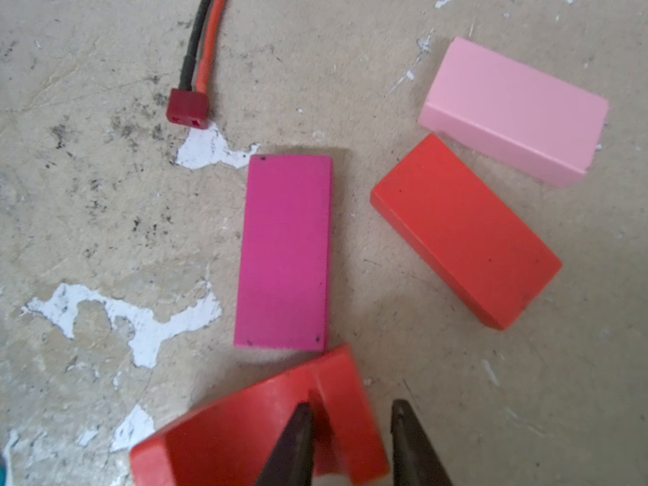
The distance of the magenta bar at x=285, y=251 from the red arch at x=214, y=448 is about 5.5cm.
The distance from the camera to the magenta bar at x=285, y=251 comes out to 10.8cm.
The estimated depth of the red arch at x=214, y=448 from the camera is 9.4cm.
Between the point at x=501, y=310 and the point at x=212, y=144, the one closer to the camera is the point at x=501, y=310.
Relative to the camera, the point at x=375, y=313 sits at a depth of 11.7cm.
Along the camera's viewing axis, the point at x=143, y=365 is 12.2cm out.
